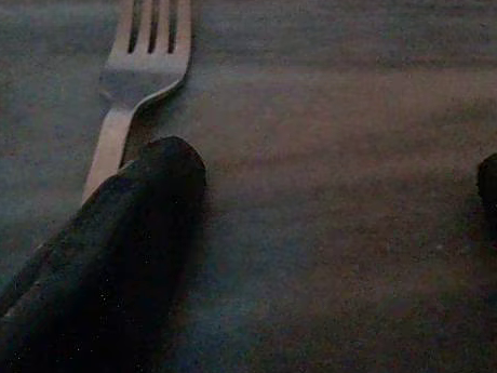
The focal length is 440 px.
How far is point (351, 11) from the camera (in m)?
0.14
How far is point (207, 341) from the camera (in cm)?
8.0
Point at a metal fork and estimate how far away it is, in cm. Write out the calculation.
Location: (145, 69)
Edge pixels: (103, 68), (177, 86)
Size in the image = sqrt((177 - 103)^2 + (86 - 68)^2) = 76 px
Physical size ≈ 2.1 cm
Depth = focal length * physical size / size in the image = 440 * 2.1 / 76 = 12.2 cm
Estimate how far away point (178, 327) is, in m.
0.08
